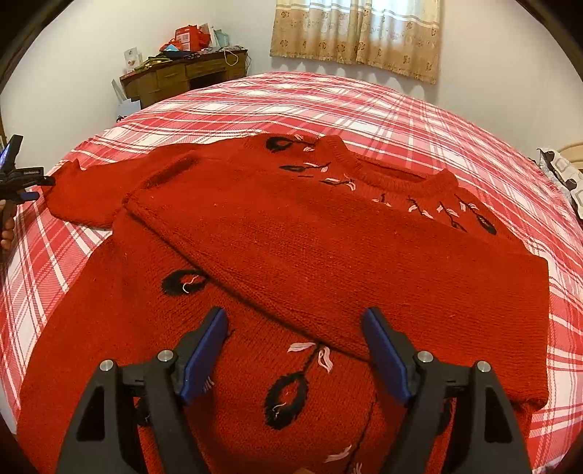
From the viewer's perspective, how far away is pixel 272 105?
0.38m

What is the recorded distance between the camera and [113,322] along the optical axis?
0.316ft

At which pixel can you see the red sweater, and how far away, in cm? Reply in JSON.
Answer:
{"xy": [328, 255], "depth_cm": 12.8}

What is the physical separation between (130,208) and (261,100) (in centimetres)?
41.4

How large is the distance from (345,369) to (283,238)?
0.08 m

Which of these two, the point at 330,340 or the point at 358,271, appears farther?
the point at 358,271

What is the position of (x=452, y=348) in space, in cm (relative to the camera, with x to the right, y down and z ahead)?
(8.8, 5.4, 9.2)

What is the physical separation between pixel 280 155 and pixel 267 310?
0.17 m

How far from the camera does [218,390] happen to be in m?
0.08

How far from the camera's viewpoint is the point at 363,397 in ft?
0.27

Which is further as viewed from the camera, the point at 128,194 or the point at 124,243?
the point at 128,194

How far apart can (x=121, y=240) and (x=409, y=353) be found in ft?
0.62

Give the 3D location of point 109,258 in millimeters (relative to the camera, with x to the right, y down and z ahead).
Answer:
(-137, 5, 125)

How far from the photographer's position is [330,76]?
32.99 inches

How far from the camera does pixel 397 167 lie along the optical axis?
0.22 meters

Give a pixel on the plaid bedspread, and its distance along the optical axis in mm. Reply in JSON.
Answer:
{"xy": [419, 120], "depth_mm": 427}

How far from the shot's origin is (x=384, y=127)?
0.33m

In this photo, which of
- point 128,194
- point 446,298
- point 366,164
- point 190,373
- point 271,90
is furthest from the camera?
point 271,90

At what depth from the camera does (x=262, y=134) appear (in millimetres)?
252
